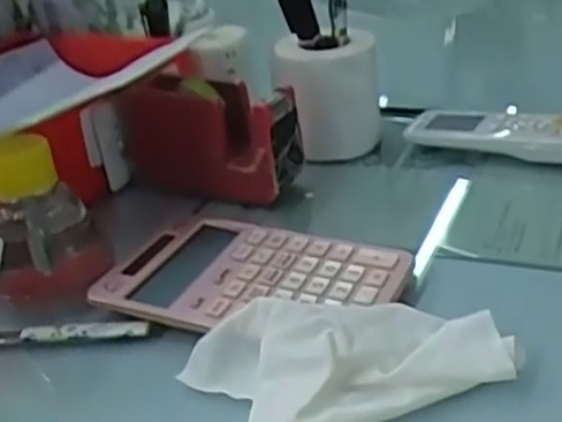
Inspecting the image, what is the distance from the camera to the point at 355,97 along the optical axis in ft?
2.046

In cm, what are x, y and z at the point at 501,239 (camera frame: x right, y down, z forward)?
(14.7, 1.9, 53.0)

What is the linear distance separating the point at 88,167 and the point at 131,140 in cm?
4.0

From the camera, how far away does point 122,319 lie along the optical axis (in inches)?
18.67

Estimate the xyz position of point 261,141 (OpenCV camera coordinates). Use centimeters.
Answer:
(-1.3, -4.9, 57.1)

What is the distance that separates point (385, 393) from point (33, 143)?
260 millimetres

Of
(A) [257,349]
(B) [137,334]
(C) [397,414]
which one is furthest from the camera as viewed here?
(B) [137,334]

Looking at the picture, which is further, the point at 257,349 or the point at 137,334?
the point at 137,334

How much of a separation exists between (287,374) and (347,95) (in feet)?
0.919

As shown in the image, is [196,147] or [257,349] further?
[196,147]

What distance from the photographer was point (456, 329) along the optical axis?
414mm

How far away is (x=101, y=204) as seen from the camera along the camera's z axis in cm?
64.2

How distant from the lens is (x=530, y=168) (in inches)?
23.55

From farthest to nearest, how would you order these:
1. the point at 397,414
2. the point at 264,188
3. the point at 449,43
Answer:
1. the point at 449,43
2. the point at 264,188
3. the point at 397,414

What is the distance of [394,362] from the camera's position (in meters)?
0.404

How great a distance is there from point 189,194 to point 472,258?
236 millimetres

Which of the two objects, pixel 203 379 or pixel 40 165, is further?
pixel 40 165

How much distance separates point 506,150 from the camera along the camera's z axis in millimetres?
601

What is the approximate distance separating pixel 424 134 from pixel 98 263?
0.902 ft

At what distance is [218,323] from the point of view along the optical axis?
455 mm

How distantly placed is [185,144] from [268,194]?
7.3 cm

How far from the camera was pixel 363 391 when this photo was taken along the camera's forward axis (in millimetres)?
396

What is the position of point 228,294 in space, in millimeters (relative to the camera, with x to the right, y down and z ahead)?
(-31, 49, 474)
